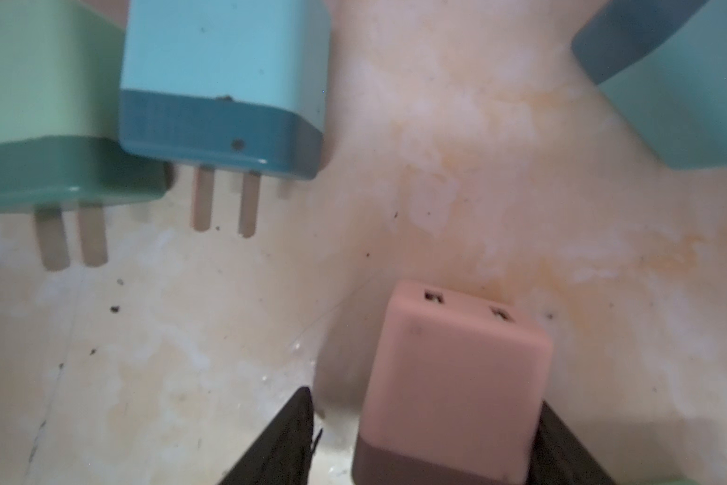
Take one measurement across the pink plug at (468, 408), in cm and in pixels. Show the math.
Physical size ≈ 3.9 cm
Edges: (368, 383), (537, 426)
Apparent size = √((537 − 368)² + (426 − 383)²) = 174 px
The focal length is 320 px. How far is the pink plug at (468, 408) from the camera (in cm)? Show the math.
Distance from the camera = focal length × physical size / apparent size = 320 × 3.9 / 174 = 7.2 cm
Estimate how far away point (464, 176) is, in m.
0.093
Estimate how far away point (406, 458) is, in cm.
7.0
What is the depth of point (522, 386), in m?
0.070
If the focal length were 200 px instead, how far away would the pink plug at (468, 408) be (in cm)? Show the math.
Distance from the camera = focal length × physical size / apparent size = 200 × 3.9 / 174 = 4.5 cm
